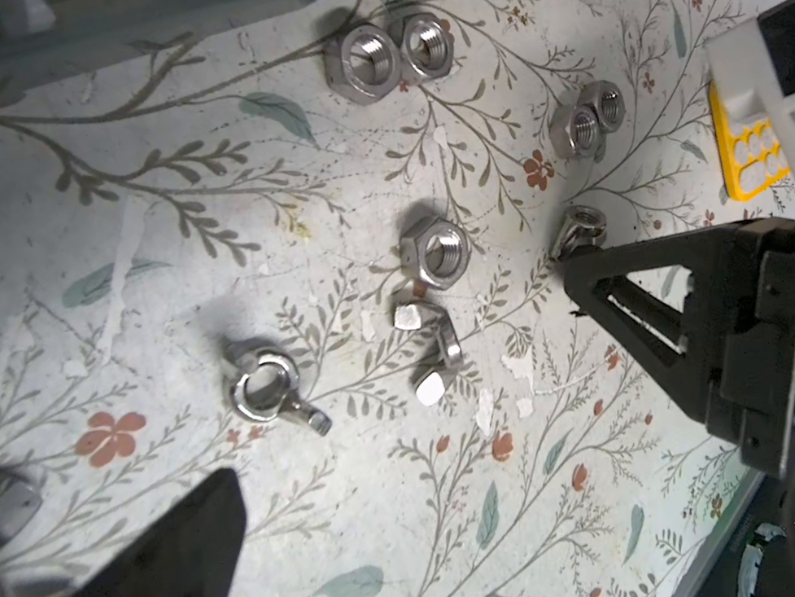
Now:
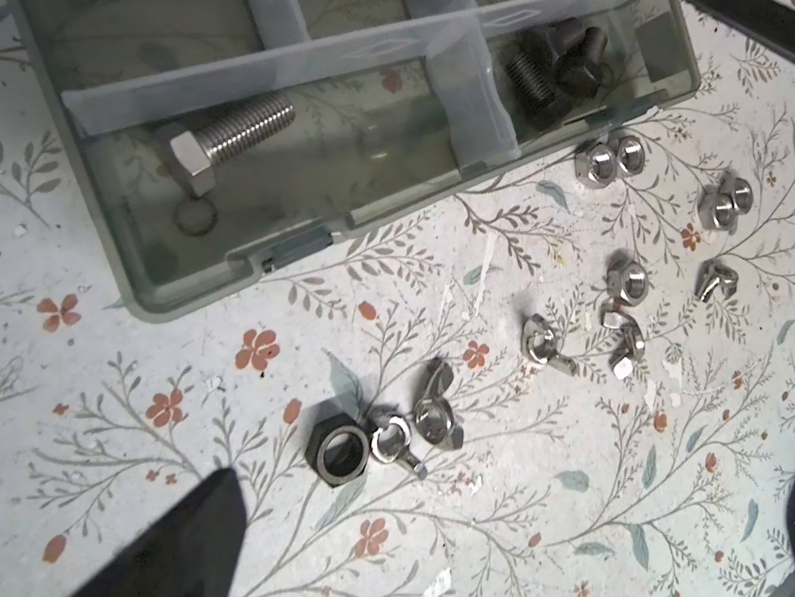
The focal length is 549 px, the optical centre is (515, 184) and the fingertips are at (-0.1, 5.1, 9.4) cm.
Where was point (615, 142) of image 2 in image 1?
[398, 25]
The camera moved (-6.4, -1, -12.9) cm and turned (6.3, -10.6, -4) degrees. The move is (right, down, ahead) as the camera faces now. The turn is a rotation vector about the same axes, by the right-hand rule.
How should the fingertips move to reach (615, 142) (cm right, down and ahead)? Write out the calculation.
In image 1: (398, 25)
Lens distortion: small
With the camera's turn undone = (398, 25) rotated by (-6.3, 10.6, 4) degrees = (512, 87)
Disparity in x = 512 - 615 = -103 px
Pixels from centre = 512 - 515 = -3 px
Depth = (focal length * move right - pixels from centre * move ahead) / disparity = (549 * (-6.4) - (-3) * (-12.9)) / (-103) = (-3513.6 - 38.7) / (-103) = -3552.3 / (-103) = 34.5 cm
Right of the camera: about 6.3 cm
Down from the camera: about -2.4 cm
Offset = (right, down, depth) - fingertips = (6.3, -2.4, 34.5) - (-0.1, 5.1, 9.4) = (6.4, -7.5, 25.1) cm
Would closing now pinch that exact spot? no
